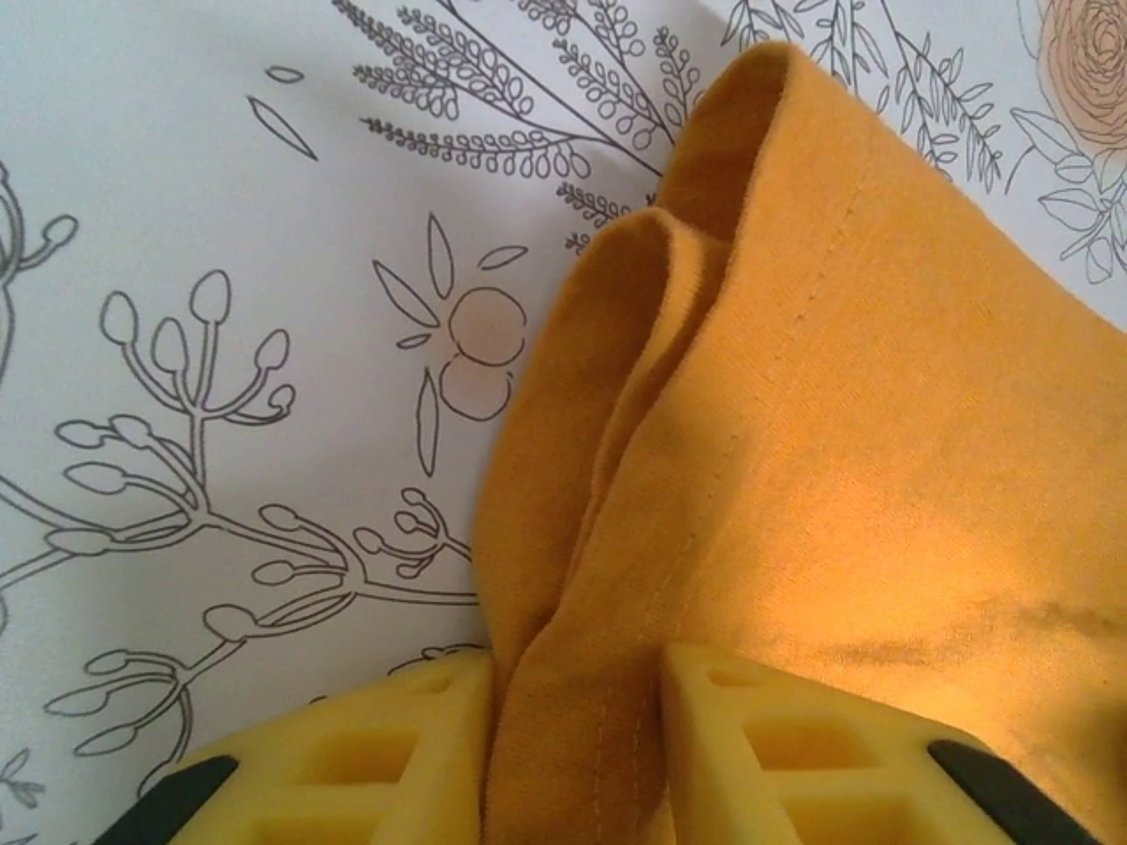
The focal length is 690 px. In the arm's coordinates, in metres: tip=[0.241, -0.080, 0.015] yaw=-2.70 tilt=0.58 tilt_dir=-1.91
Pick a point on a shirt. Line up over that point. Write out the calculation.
Shirt: pixel (846, 388)
Going straight down, the gripper lands at: (582, 674)
Offset right in the image ≈ 0.036 m
Offset up in the image ≈ 0.038 m
Image right, in the arm's axes = (cos(yaw), sin(yaw)) = (cos(-2.70), sin(-2.70)) = (-0.904, -0.427)
Image up, in the arm's axes = (-sin(yaw), cos(yaw)) = (0.427, -0.904)
Move = offset right · image right + offset up · image up = 0.036 · (-0.904, -0.427) + 0.038 · (0.427, -0.904) = (-0.016, -0.050) m
Target = tip + move = (0.241, -0.080) + (-0.016, -0.050) = (0.225, -0.130) m
Distance to move = √((-0.016)² + (-0.050)²) = 0.052 m
Lined up already (within 0.02 m)? 0.052 ≥ 0.02, so no
